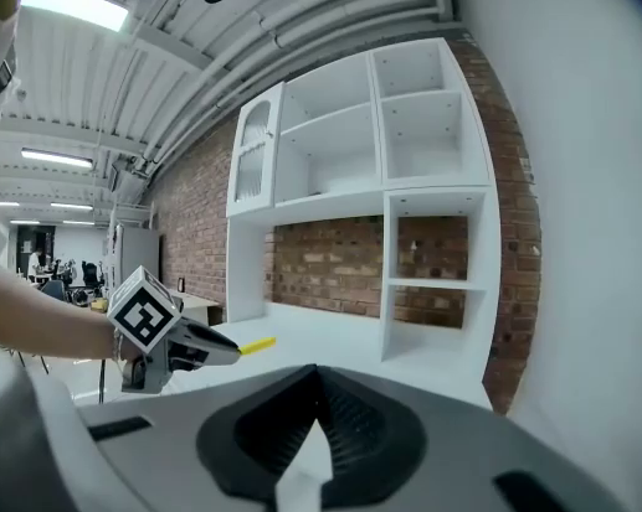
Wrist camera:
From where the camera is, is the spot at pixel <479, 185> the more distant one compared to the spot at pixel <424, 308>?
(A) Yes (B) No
B
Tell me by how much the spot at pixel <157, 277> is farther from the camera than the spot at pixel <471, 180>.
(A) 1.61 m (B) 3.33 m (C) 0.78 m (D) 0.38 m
A
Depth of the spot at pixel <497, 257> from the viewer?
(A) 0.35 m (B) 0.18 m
A
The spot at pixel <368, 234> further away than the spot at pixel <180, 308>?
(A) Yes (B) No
A
